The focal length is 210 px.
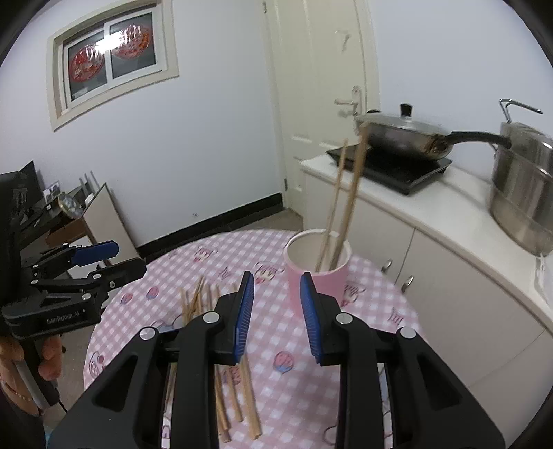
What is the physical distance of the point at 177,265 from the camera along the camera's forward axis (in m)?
0.414

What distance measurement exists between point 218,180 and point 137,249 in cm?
90.2

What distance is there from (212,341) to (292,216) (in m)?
1.797

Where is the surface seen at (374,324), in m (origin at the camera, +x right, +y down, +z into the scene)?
(0.142, 0.141, 0.259)

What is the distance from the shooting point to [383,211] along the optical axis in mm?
417

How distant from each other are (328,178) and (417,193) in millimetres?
237

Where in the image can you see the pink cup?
(316,276)

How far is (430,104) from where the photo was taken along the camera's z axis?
0.544 m

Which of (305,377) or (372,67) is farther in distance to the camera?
(372,67)

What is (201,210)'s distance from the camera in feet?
5.514

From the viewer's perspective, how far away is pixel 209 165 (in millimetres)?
1541

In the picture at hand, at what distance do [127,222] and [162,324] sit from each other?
4.842 feet

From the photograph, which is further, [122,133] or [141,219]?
[141,219]

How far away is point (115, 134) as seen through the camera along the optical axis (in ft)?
3.530

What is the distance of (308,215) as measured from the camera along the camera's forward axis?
0.705 m

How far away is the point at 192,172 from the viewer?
149.6 centimetres

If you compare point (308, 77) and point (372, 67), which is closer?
point (372, 67)

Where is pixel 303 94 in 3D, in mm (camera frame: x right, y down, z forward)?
(177, -829, 1170)
